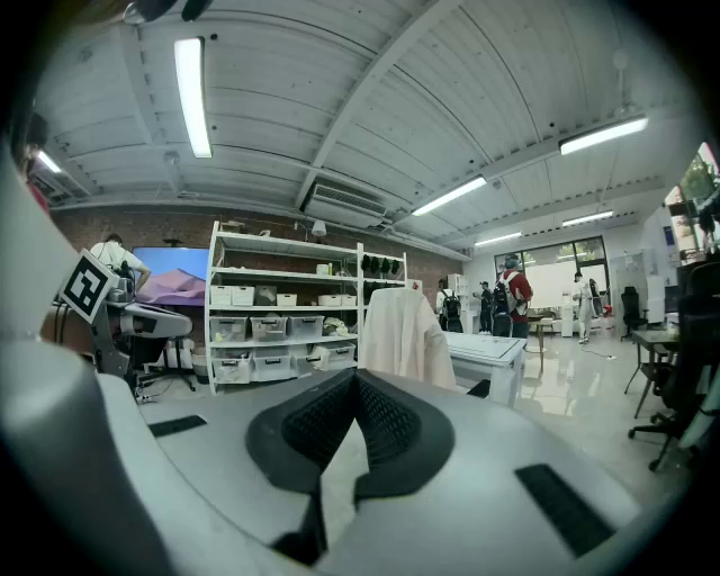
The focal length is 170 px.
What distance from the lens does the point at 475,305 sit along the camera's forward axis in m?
5.391

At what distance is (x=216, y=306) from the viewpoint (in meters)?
1.630

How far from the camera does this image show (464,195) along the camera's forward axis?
2.647 meters

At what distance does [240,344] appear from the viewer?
1659mm

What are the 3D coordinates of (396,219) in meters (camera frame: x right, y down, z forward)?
(0.799, -1.415, 3.514)

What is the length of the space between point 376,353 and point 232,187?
331.5 cm

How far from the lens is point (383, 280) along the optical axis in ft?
9.443

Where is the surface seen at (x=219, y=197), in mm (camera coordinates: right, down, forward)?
(-2232, -1403, 2090)

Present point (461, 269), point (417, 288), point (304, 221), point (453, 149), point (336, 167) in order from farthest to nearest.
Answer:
point (461, 269) > point (417, 288) > point (304, 221) > point (336, 167) > point (453, 149)

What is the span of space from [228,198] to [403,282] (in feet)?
10.922

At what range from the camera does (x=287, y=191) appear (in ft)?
8.559

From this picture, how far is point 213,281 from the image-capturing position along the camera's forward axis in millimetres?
1968

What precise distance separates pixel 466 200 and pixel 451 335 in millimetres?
2826

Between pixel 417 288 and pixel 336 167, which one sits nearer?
pixel 336 167

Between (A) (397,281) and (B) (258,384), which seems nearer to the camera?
(B) (258,384)

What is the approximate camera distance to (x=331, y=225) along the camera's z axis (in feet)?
10.270

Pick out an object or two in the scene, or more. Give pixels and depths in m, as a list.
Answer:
- cream drape (405,336): 0.646 m

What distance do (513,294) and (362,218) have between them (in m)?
2.672
